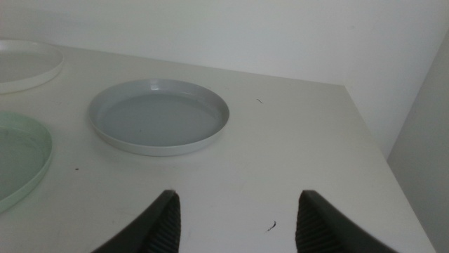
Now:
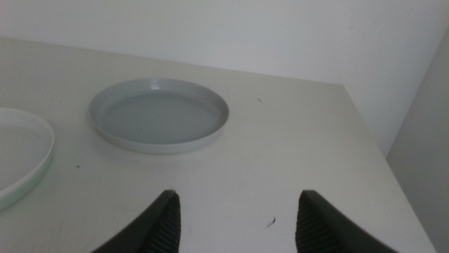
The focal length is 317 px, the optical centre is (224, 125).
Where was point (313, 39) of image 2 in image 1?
[314, 40]
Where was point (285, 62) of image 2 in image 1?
[285, 63]
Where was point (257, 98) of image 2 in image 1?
[258, 99]
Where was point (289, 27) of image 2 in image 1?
[290, 27]
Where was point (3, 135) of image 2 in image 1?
[2, 137]
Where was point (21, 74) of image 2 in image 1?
[20, 74]
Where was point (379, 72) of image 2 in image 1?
[380, 72]
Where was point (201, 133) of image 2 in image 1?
[201, 134]
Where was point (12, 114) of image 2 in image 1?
[11, 115]
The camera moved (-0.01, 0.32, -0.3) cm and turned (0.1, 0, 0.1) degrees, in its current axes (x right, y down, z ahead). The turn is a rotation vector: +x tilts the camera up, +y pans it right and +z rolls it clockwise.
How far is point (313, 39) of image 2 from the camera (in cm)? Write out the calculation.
In image 1: (314, 40)
Lens distortion: small
With the camera's turn undone = (314, 40) rotated by (-0.1, 0, -0.1) degrees = (314, 40)
Disparity in x = 314 - 313 = 1 px, too small to triangulate
Depth ≈ 58.6 cm
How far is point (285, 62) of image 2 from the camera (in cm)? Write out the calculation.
In image 1: (285, 63)
Lens distortion: small
With the camera's turn undone = (285, 63) rotated by (-0.1, 0, -0.1) degrees = (285, 63)
Disparity in y = 63 - 62 = 1 px, too small to triangulate
Depth ≈ 61.5 cm
